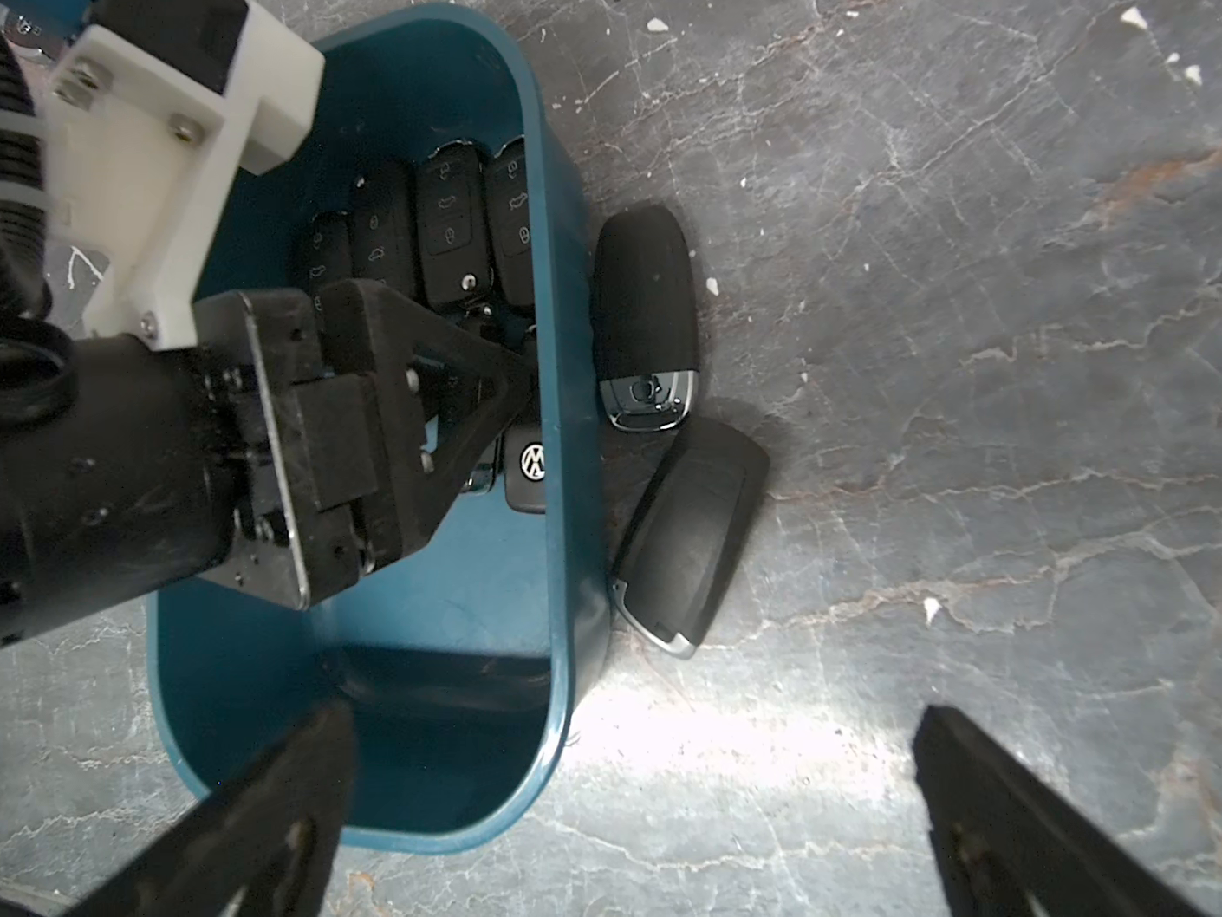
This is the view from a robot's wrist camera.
The longest measurement of the black car key at (457, 272) is around six centimetres.
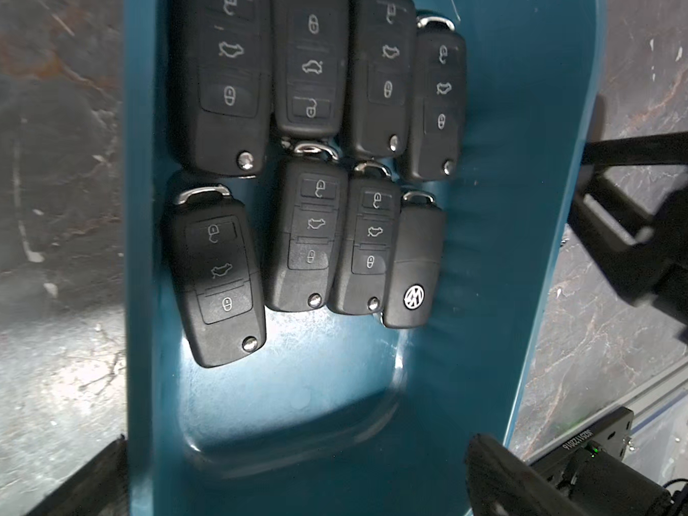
The longest measurement of the fob at (209, 231) is around seven centimetres.
